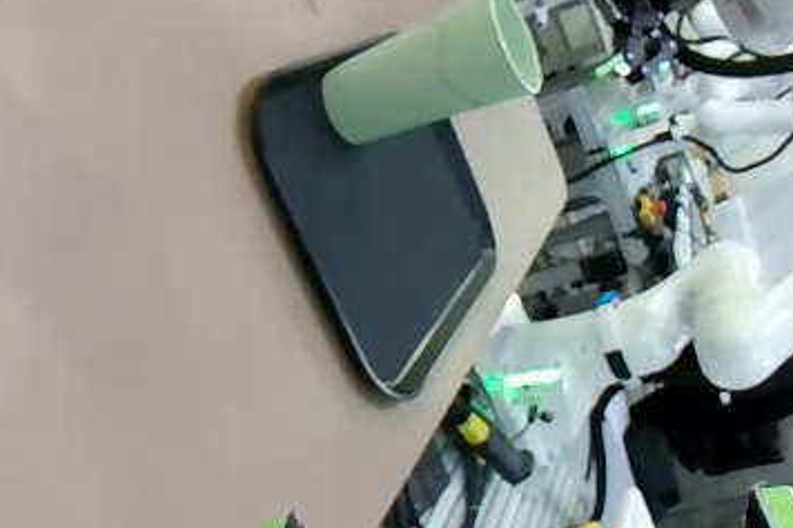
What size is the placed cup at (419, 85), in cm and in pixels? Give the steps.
True span ≈ 17.2 cm
Edges: (335, 126), (530, 32)
Span in the image = √((530 - 335)² + (126 - 32)²) = 216 px
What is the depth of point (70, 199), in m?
0.370
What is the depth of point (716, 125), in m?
2.335
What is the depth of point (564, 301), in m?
2.932
